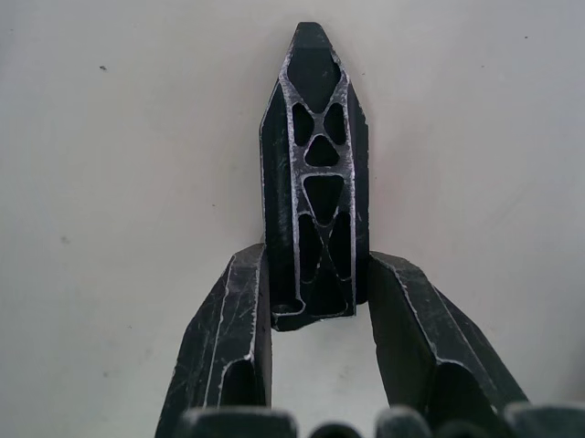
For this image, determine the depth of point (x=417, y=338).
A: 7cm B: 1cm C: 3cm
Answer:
A
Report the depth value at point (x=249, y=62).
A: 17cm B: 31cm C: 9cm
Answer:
C
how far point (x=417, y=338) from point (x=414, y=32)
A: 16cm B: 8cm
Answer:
B
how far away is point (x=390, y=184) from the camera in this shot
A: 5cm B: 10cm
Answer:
B
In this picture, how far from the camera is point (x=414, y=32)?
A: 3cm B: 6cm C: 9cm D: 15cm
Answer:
C
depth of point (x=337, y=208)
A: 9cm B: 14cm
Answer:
A
